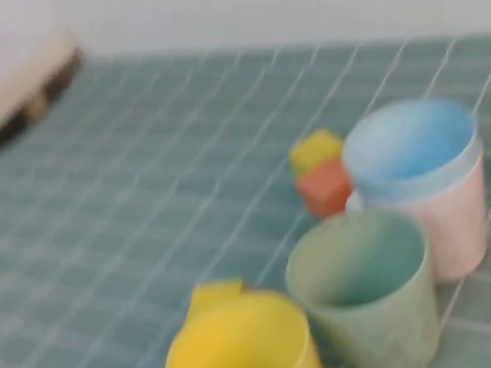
Query: the light blue cup at (411, 149), width
(Unit: cm) Roughly is fine. Answer in a sentence.
Result: The estimated width of the light blue cup at (411, 149) is 7 cm.
Query: Estimate depth: the sage green cup at (358, 270). (Unit: cm) Roughly is fine. Answer in a sentence.
Result: The sage green cup at (358, 270) has a depth from the camera of 43 cm.
Query: Could you work out the distance between the sage green cup at (358, 270) and the light blue cup at (411, 149) in cm? Roughly is fine. Answer in a sentence.
Result: The 3D distance between the sage green cup at (358, 270) and the light blue cup at (411, 149) comes to 8 cm.
Query: From where this photo was taken, how far away is the light blue cup at (411, 149) in cm? Roughly is fine. Answer in a sentence.
Result: From where the picture was taken, the light blue cup at (411, 149) is about 45 cm away.
